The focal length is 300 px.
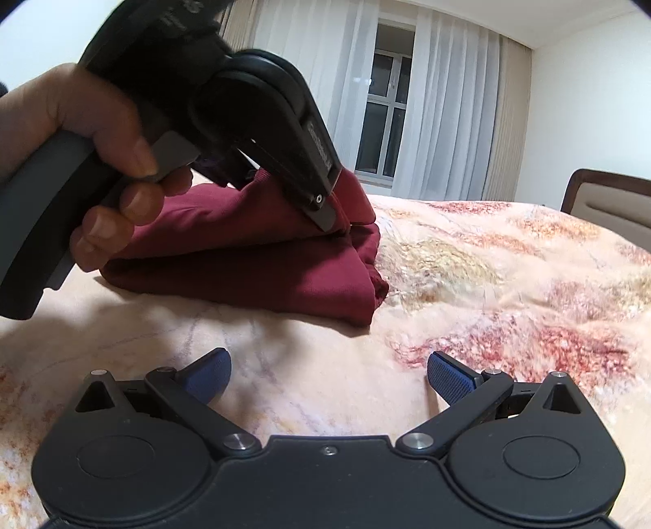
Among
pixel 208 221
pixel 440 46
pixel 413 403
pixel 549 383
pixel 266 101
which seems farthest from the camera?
pixel 440 46

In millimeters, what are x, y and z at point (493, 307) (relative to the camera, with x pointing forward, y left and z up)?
(266, -160, -27)

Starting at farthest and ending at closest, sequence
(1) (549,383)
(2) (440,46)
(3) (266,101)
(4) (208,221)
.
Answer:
(2) (440,46) → (4) (208,221) → (3) (266,101) → (1) (549,383)

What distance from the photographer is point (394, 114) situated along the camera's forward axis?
9.394 feet

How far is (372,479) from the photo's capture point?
4.6 cm

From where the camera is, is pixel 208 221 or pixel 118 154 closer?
pixel 118 154

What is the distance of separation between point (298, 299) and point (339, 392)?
68 mm

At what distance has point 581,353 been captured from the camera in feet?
0.570

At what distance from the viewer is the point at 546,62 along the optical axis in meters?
1.604

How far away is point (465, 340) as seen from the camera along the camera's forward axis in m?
0.191

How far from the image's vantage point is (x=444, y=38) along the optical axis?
1942 millimetres

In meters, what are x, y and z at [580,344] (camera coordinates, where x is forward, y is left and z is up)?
(0.184, -0.207, -0.053)

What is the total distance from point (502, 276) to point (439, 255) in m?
0.086

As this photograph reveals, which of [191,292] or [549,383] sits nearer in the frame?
[549,383]

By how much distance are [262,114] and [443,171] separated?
2679mm

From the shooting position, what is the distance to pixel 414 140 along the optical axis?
233.9 cm

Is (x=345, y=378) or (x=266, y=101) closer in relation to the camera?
(x=266, y=101)

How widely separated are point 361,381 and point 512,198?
9.497ft

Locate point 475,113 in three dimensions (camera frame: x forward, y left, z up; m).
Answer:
(2.186, -1.295, 1.486)

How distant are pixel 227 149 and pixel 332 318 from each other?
117 millimetres

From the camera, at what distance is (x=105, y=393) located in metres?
0.069

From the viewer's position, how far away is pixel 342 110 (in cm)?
229.3

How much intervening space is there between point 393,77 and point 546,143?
177.1 cm
